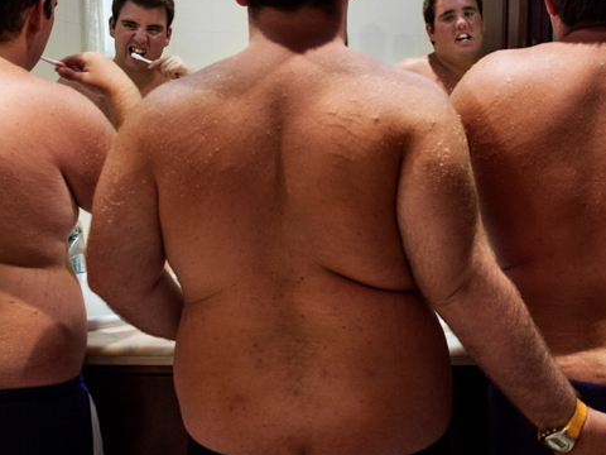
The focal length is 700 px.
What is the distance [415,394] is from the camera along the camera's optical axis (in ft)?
2.58

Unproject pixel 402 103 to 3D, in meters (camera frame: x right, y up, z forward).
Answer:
(0.10, 0.12, 0.68)

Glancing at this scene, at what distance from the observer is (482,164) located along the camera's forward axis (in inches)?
33.2

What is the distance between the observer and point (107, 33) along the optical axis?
2713mm

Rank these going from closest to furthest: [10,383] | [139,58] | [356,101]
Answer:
[356,101] < [10,383] < [139,58]

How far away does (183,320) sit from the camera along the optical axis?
0.83 metres

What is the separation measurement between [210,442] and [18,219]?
0.39 metres

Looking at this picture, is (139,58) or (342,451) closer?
(342,451)

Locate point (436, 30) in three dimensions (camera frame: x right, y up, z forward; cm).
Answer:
(39, 58, 201)

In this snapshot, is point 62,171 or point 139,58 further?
point 139,58

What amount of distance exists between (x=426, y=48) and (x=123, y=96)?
7.33ft

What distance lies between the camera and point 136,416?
128 cm

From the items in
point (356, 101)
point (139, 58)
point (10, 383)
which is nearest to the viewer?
point (356, 101)

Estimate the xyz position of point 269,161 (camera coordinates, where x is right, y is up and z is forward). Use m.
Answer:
(-0.03, 0.07, 0.70)

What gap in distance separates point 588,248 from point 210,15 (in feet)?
8.35

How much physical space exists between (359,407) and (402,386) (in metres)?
0.05

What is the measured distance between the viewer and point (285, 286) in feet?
2.43

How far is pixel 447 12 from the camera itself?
6.47 ft

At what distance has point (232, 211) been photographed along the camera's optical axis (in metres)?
0.72

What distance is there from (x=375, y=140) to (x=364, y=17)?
2.62 m

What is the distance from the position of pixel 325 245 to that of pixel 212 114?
0.58 ft

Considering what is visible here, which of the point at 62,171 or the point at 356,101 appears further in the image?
the point at 62,171

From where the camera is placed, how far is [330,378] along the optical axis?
755 mm
